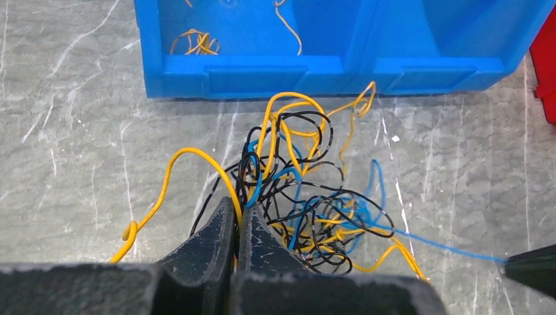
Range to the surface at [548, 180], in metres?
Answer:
0.349 metres
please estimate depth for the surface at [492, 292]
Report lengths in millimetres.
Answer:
288 millimetres
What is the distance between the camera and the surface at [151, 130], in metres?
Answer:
0.258 metres
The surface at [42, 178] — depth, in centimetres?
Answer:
22.5 centimetres
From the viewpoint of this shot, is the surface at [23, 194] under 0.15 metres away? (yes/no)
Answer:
no
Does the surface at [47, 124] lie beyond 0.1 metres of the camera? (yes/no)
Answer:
yes
